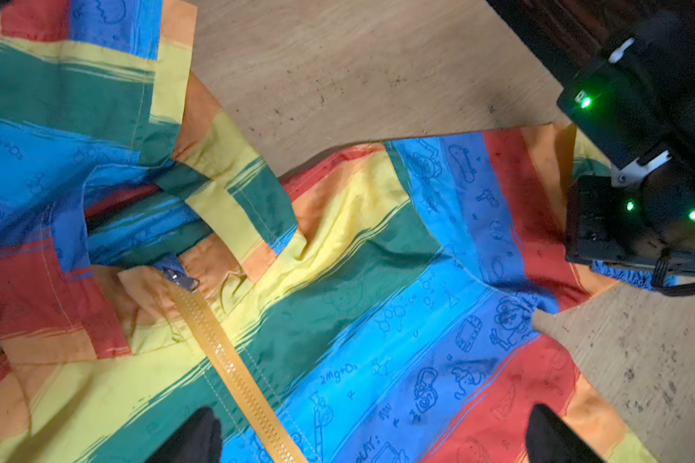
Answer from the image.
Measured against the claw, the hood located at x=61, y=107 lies left.
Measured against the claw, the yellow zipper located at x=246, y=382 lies left.
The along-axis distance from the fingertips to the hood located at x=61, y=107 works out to 22.8 centimeters.
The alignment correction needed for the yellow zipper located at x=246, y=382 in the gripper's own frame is 8.4 centimeters to the left and 14.0 centimeters down.
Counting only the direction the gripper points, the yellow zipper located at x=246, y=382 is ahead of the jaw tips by 12.7 centimeters.
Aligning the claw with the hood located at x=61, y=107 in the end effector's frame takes 23.2 centimeters to the left and 2.5 centimeters up.
